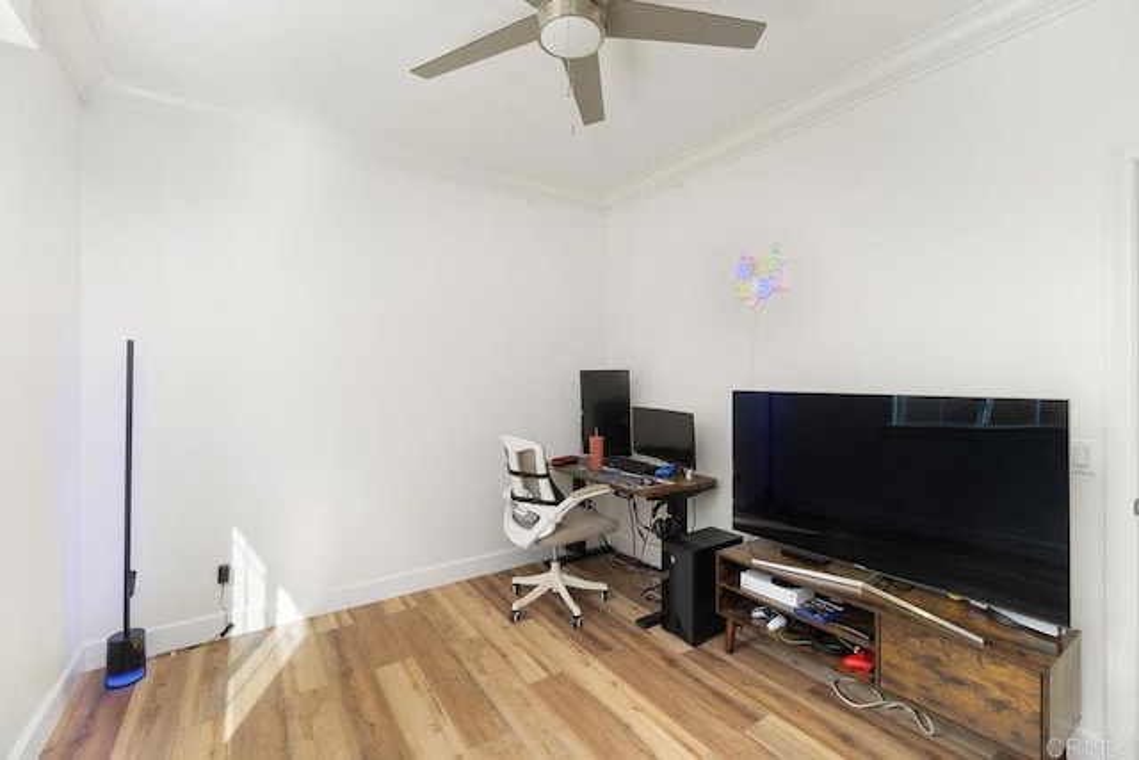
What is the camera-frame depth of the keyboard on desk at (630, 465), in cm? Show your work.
Edge pixels: (605, 459), (655, 470)
Real size parallel to the image plane ≈ 34.6 cm
Apparent size = √((655 − 605)² + (470 − 459)²) = 51 px
Focal length ≈ 510 px
Depth = focal length × real size / apparent size = 510 × 34.6 / 51 = 346.0 cm
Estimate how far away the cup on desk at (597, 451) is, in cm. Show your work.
Edge pixels: (596, 432), (596, 470)
Real size parallel to the image plane ≈ 26.1 cm
Apparent size = 470 − 432 = 38 px
Depth = focal length × real size / apparent size = 510 × 26.1 / 38 = 350.3 cm
